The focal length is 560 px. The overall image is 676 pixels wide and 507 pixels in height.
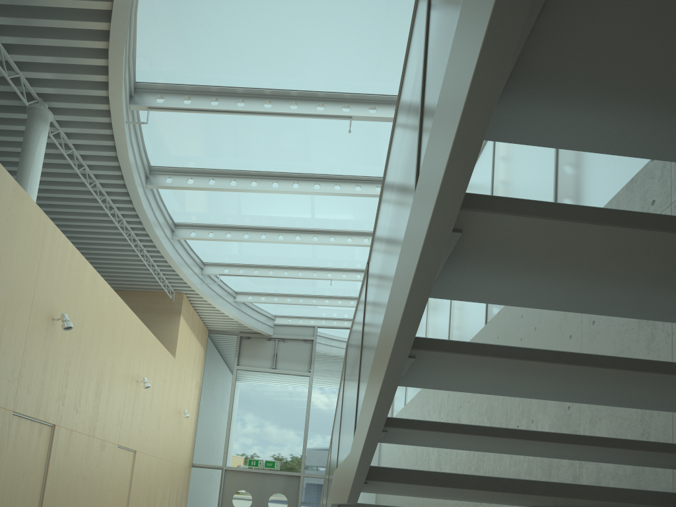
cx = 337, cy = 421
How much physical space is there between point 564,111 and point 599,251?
328 millimetres

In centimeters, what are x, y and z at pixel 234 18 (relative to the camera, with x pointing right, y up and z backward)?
(-99, 385, -536)

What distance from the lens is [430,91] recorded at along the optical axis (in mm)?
1368

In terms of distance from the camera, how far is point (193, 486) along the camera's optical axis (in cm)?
1409

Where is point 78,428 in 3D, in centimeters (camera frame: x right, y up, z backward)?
(-328, -9, -709)

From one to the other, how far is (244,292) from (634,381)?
12078 millimetres

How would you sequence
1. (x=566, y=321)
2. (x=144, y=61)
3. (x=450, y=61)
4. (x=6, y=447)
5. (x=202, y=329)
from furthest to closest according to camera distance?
(x=202, y=329)
(x=144, y=61)
(x=6, y=447)
(x=566, y=321)
(x=450, y=61)

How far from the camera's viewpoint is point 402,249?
1472 mm

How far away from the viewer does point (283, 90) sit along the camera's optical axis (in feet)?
20.7

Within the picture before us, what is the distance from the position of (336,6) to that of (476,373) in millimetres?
5066

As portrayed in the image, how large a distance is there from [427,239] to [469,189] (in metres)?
7.11

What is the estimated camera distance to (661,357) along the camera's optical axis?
9.49 ft

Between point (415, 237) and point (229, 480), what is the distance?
1341cm

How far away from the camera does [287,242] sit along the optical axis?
977 centimetres

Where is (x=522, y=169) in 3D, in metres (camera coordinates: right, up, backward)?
(1.78, 2.43, -5.42)

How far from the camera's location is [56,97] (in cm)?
585

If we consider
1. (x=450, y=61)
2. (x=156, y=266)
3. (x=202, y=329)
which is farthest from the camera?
(x=202, y=329)

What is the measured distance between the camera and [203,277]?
11.5 meters

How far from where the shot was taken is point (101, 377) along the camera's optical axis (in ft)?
25.3

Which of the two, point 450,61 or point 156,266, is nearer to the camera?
point 450,61

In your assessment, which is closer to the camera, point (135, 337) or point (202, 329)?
point (135, 337)

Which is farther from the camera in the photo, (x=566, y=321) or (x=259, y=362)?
(x=259, y=362)

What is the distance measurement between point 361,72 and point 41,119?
3.38 metres
